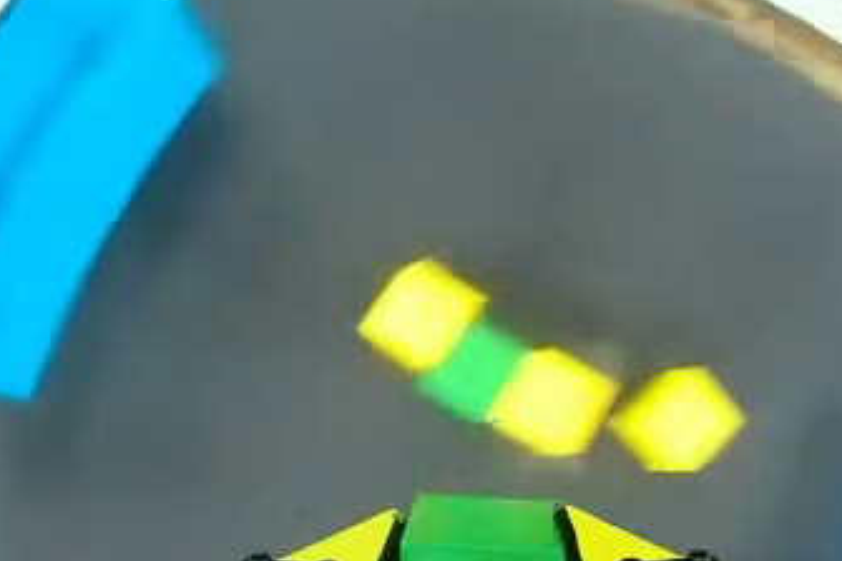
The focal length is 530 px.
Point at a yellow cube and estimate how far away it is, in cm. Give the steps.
Location: (428, 305)
Edges: (386, 289), (457, 341)
Span in pixels = sqrt((457 - 386)**2 + (341 - 289)**2) = 88 px
Physical span ~ 3.3 cm
Distance from the camera = focal length * physical span / span in pixels = 530 * 3.3 / 88 = 19.9 cm
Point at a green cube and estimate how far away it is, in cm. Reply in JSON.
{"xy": [478, 557], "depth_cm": 11.1}
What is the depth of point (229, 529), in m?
0.201
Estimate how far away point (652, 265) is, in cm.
23.2
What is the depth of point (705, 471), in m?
0.213
